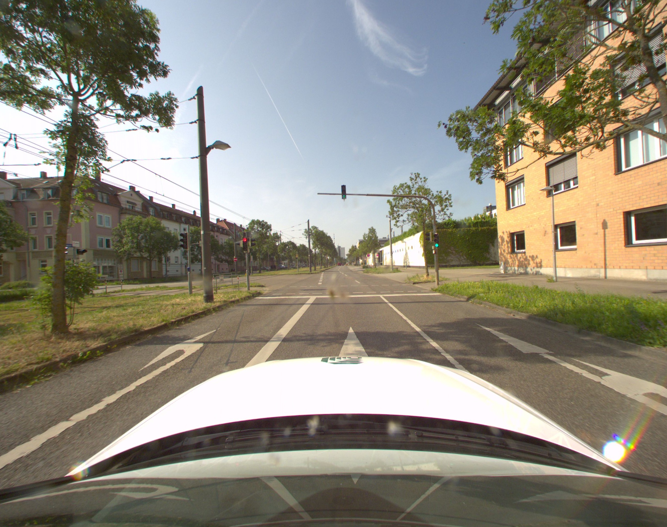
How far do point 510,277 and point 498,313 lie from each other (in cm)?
1135

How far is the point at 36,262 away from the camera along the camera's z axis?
36474mm

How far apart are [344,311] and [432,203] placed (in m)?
11.9

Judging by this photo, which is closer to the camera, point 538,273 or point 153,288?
point 538,273

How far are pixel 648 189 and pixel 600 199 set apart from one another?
75.3 inches

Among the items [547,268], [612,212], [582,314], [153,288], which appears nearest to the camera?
[582,314]

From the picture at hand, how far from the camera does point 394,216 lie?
19635 millimetres

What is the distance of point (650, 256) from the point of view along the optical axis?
10.2 metres

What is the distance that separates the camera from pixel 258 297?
39.4 feet

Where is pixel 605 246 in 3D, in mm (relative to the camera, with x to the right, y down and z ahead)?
(12802, -754, 11943)

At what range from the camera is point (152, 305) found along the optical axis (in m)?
9.25

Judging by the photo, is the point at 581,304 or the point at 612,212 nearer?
the point at 581,304

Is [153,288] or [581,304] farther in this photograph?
[153,288]

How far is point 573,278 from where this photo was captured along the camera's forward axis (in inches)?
511

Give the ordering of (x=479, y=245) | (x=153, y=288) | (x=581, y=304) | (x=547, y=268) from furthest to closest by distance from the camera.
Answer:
(x=479, y=245) → (x=153, y=288) → (x=547, y=268) → (x=581, y=304)

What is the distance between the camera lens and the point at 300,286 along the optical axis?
17.7m

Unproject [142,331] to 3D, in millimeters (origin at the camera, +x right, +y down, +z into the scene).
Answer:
(-4279, 1490, 5450)

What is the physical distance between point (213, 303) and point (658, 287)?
15569 mm

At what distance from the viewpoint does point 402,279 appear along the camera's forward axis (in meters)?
22.8

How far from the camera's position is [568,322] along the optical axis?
5.28 metres

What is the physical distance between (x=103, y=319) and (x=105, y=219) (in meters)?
45.7

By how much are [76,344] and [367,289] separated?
460 inches

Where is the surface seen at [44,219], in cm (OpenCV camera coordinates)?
(-4295, -615, 3648)
